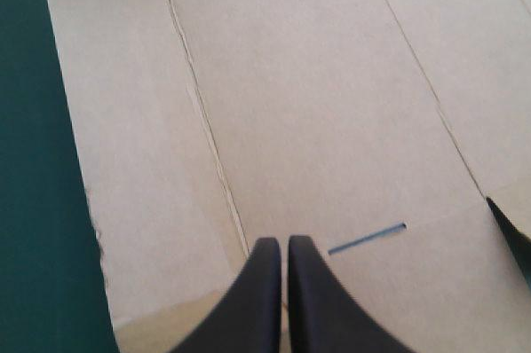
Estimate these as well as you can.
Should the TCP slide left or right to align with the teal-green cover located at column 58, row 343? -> Left.
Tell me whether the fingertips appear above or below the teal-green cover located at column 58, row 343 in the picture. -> Above.
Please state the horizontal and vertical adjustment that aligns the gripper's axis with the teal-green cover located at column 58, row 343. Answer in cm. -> 16.4 cm left, 17.4 cm down.
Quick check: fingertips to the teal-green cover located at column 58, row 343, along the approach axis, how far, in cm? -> 15.6 cm.
